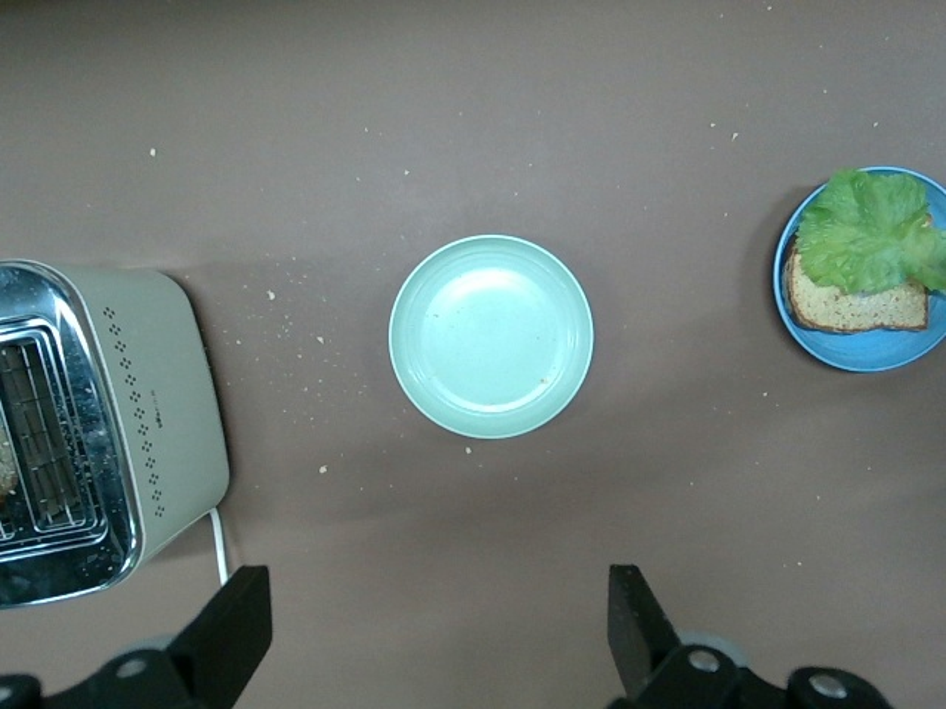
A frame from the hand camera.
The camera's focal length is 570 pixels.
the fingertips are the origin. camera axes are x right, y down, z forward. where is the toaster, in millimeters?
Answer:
(-251, -31, 288)
